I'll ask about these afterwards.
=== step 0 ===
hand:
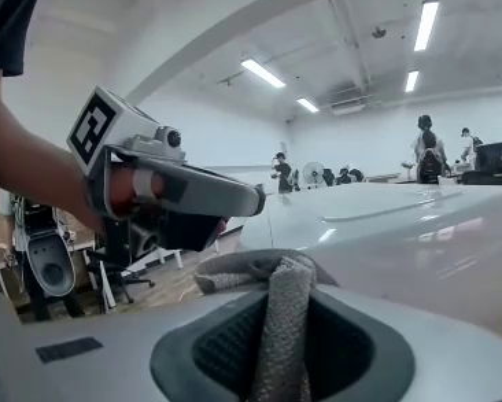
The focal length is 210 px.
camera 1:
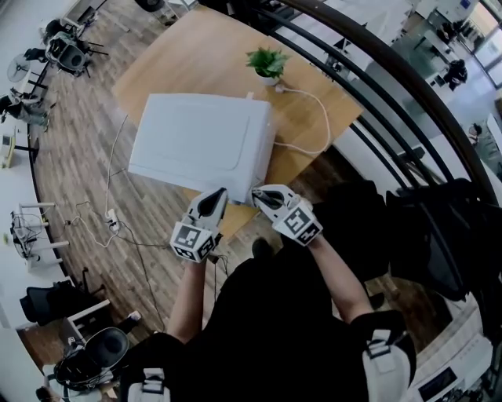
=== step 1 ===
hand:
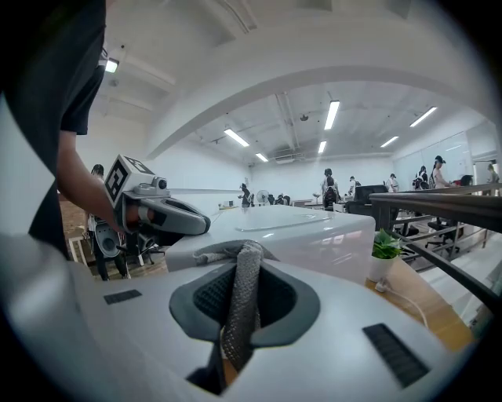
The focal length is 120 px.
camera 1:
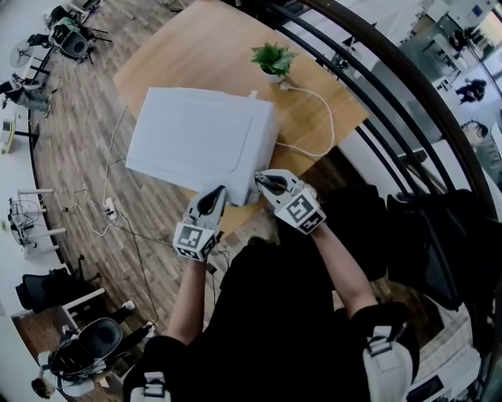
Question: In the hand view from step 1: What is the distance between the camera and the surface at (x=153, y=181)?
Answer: 0.6 ft

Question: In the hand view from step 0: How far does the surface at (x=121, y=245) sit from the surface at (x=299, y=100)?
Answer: 17.1 ft

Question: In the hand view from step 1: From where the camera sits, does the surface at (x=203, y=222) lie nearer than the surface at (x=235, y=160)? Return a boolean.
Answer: true

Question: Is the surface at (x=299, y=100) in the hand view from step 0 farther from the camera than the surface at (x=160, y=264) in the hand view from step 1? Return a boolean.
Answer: true

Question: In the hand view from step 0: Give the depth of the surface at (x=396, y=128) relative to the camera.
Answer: 14.6 ft

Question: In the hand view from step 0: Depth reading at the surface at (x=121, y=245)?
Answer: 0.6 ft

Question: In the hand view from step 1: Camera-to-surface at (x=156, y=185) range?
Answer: 0.6 ft

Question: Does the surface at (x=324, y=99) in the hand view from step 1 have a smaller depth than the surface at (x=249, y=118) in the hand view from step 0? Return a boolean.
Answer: true

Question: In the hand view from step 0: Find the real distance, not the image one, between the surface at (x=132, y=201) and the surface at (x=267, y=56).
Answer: 14.0 ft

